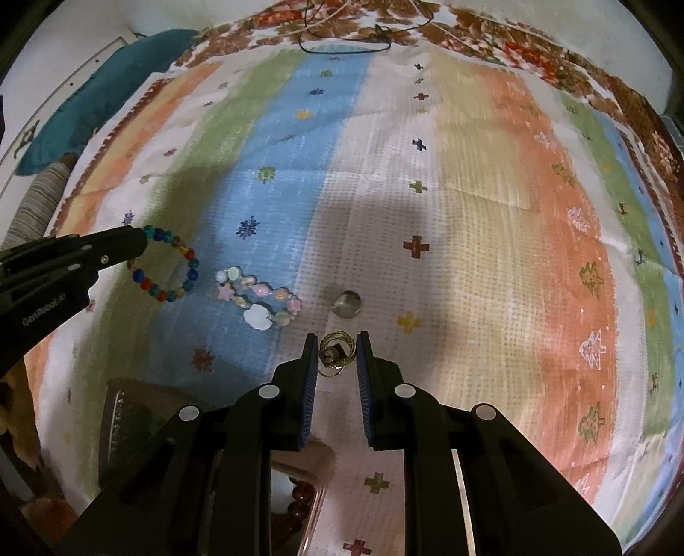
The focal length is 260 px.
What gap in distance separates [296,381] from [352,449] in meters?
0.094

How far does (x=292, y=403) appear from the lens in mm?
77

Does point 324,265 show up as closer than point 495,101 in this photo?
Yes

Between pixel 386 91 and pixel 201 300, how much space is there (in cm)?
32.7

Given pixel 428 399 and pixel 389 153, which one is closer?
pixel 428 399

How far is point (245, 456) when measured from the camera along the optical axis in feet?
0.169

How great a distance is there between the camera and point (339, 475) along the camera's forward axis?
0.136 metres

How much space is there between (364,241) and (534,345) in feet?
0.512

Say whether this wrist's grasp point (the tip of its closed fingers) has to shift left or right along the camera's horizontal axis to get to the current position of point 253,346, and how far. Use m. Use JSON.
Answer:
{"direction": "left", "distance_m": 0.063}

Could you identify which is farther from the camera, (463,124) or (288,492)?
(463,124)

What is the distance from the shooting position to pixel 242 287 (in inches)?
7.56

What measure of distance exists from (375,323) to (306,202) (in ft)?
0.382

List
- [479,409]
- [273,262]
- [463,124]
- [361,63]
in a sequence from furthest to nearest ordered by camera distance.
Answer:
[361,63], [463,124], [273,262], [479,409]

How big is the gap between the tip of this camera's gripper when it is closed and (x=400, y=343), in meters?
0.052

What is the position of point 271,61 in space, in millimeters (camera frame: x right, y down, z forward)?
(-132, -414, 360)

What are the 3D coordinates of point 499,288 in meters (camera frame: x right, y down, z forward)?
(0.119, 0.007, 0.172)

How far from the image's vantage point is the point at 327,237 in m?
0.200

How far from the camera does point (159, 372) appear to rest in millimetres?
169

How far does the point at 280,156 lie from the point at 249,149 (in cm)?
4.8

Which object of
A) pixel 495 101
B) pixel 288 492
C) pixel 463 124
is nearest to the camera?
pixel 288 492

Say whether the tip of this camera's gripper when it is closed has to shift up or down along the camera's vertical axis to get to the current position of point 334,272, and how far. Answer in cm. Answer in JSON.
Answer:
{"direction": "up", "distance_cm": 4.1}

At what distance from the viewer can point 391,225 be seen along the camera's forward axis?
0.653ft

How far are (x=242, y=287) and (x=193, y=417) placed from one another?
138 millimetres

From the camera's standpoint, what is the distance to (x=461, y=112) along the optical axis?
0.255 meters

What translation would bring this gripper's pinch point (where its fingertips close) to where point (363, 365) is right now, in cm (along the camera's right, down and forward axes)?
(0.8, -0.3, -3.1)

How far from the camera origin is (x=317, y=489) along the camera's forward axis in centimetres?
8.4

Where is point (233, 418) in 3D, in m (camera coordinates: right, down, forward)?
(-0.031, 0.040, 0.064)
